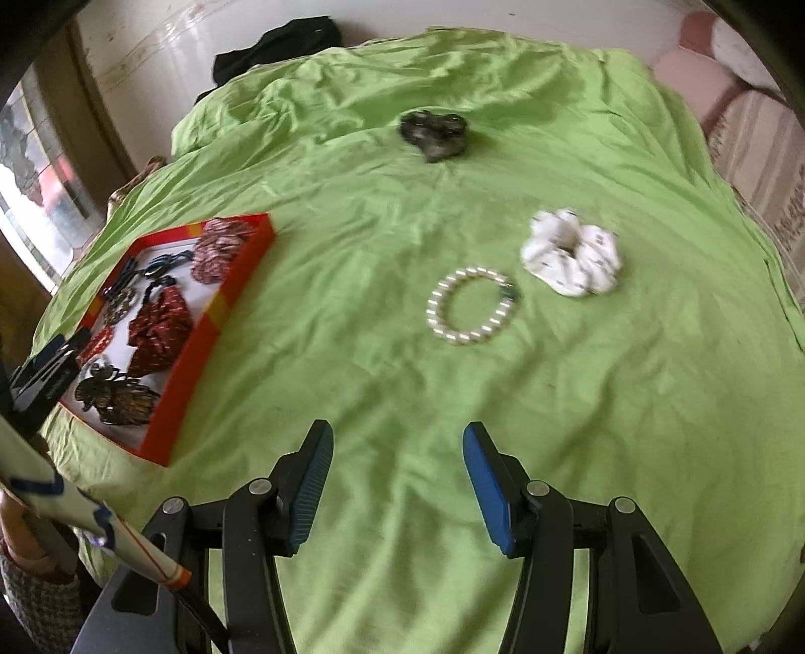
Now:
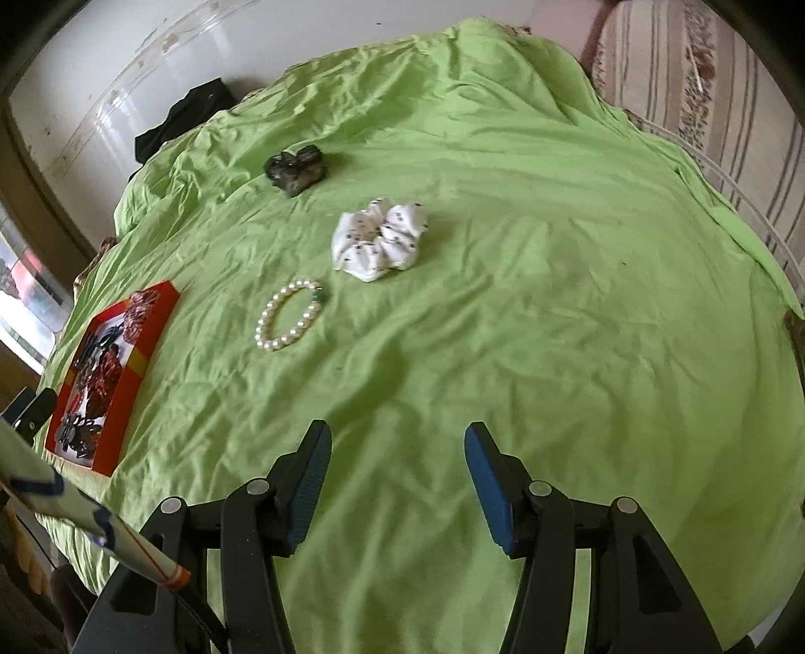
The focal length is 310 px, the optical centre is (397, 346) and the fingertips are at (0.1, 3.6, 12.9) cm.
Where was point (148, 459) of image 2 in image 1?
[245, 455]
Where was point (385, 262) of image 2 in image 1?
[589, 283]
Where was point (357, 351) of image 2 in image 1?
[568, 371]
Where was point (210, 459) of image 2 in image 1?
[376, 475]
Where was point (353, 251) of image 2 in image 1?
[556, 259]
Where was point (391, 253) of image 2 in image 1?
[597, 277]
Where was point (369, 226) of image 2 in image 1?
[569, 237]
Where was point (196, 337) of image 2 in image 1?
[324, 297]
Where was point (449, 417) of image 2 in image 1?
[652, 452]
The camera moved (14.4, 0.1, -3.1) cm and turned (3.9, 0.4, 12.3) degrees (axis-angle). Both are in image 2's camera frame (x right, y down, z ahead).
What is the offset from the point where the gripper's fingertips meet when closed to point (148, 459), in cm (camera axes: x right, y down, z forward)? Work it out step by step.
Match in image 1: (245, 455)
Lens distortion: too large to triangulate
Depth by eye ≈ 19.9 cm
Right of the camera ≈ -22.6 cm
Down from the camera ≈ 10.2 cm
From the fingertips = (right, down, depth) − fingertips = (-22.6, 10.2, 19.9) − (0.1, 3.6, 12.9) = (-22.7, 6.6, 7.0) cm
Between the fingers? no
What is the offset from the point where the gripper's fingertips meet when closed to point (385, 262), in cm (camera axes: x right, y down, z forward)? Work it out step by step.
Match in image 1: (589, 283)
Lens distortion: too large to triangulate
Depth by eye ≈ 23.9 cm
Right of the camera = (x − centre x) × depth / focal length = (385 − 397) × 23.9 / 310 = -0.9 cm
Down from the camera = (y − centre y) × depth / focal length = (262 − 346) × 23.9 / 310 = -6.5 cm
From the fingertips = (right, down, depth) − fingertips = (-0.9, -6.5, 23.9) − (0.1, 3.6, 12.9) = (-1.0, -10.1, 11.0) cm
Between the fingers? no
